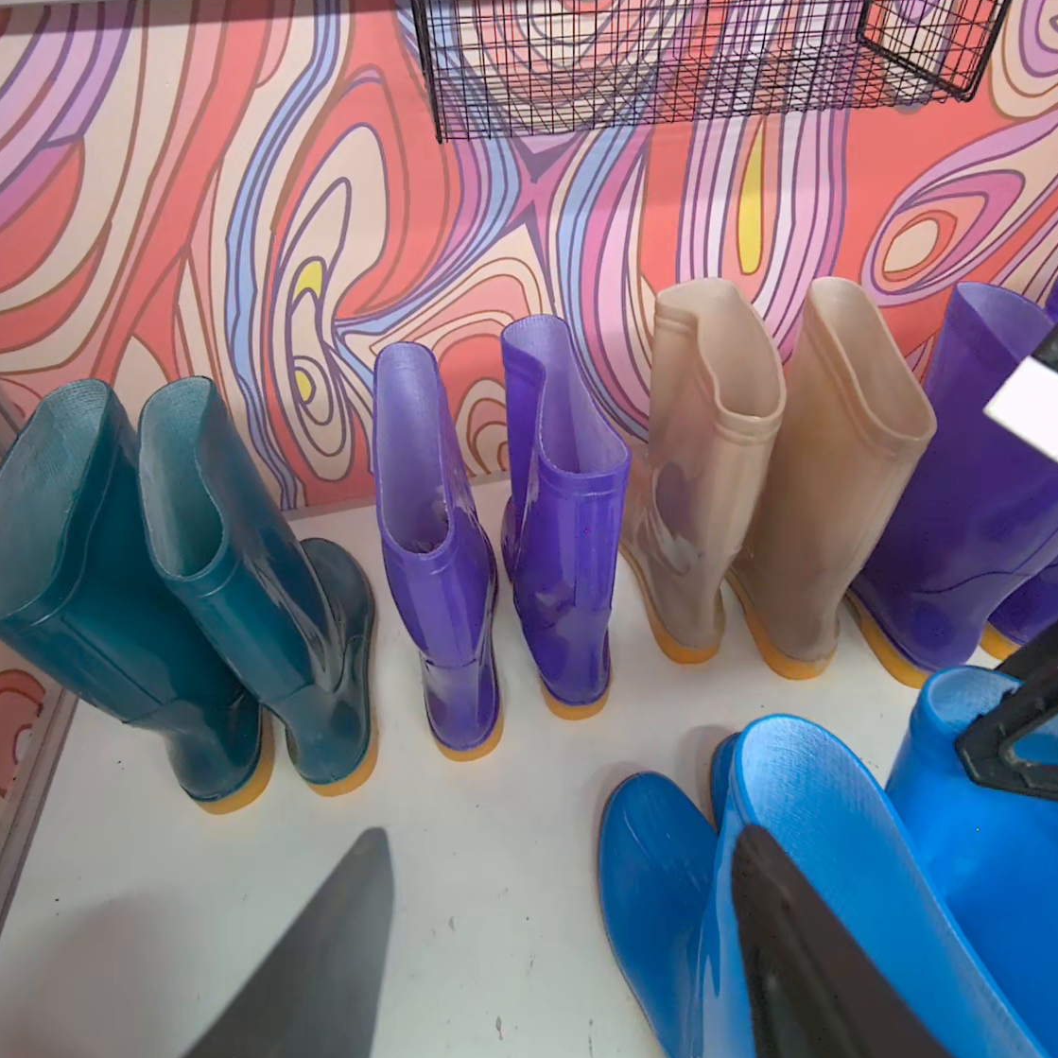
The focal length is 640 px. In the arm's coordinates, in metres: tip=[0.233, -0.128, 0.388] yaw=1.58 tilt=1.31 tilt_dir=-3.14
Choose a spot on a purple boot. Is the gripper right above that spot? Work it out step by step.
Purple boot: pixel (567, 454)
Where the gripper would land: below the image
Gap right in the image ≈ 0.005 m
Gap up in the image ≈ 0.233 m
Image right, in the arm's axes = (cos(yaw), sin(yaw)) = (cos(1.58), sin(1.58)) = (-0.009, 1.000)
Image up, in the arm's axes = (-sin(yaw), cos(yaw)) = (-1.000, -0.009)
Move = gap right * image right + gap up * image up = 0.005 * (-0.009, 1.000) + 0.233 * (-1.000, -0.009) = (-0.233, 0.003) m
New position = tip + move = (0.233, -0.128) + (-0.233, 0.003) = (0.000, -0.125) m
Length of the move = sqrt((-0.233)^2 + 0.003^2) = 0.233 m
Lined up (within 0.02 m)? 0.233 >= 0.02, so no
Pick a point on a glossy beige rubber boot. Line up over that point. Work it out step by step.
Glossy beige rubber boot: pixel (857, 430)
Where the gripper would land: below the image
Gap right in the image ≈ 0.170 m
Gap up in the image ≈ 0.258 m
Image right, in the arm's axes = (cos(yaw), sin(yaw)) = (cos(1.58), sin(1.58)) = (-0.009, 1.000)
Image up, in the arm's axes = (-sin(yaw), cos(yaw)) = (-1.000, -0.009)
Move = gap right * image right + gap up * image up = 0.170 * (-0.009, 1.000) + 0.258 * (-1.000, -0.009) = (-0.260, 0.168) m
New position = tip + move = (0.233, -0.128) + (-0.260, 0.168) = (-0.027, 0.040) m
Length of the move = sqrt((-0.260)^2 + 0.168^2) = 0.310 m
Lined up to begin with (within 0.02 m)? 0.310 >= 0.02, so no
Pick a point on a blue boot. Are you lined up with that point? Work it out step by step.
Blue boot: pixel (277, 596)
Where the gripper would land: below the image
Gap right in the image ≈ -0.160 m
Gap up in the image ≈ 0.203 m
Image right, in the arm's axes = (cos(yaw), sin(yaw)) = (cos(1.58), sin(1.58)) = (-0.009, 1.000)
Image up, in the arm's axes = (-sin(yaw), cos(yaw)) = (-1.000, -0.009)
Move = gap right * image right + gap up * image up = -0.160 * (-0.009, 1.000) + 0.203 * (-1.000, -0.009) = (-0.202, -0.162) m
New position = tip + move = (0.233, -0.128) + (-0.202, -0.162) = (0.031, -0.290) m
Length of the move = sqrt((-0.202)^2 + (-0.162)^2) = 0.259 m
Lined up (within 0.02 m)? 0.259 >= 0.02, so no
